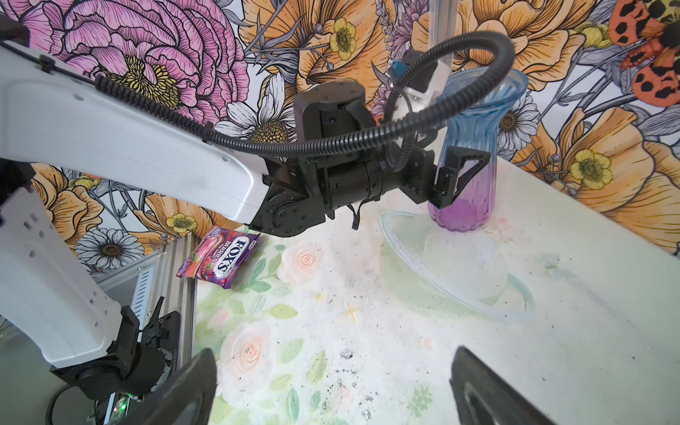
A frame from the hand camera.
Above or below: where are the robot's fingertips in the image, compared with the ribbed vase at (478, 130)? below
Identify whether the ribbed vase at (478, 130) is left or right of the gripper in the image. right
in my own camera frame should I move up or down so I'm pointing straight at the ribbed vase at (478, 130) up
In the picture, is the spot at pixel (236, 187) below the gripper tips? no
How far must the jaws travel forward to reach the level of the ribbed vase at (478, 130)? 26.2 cm
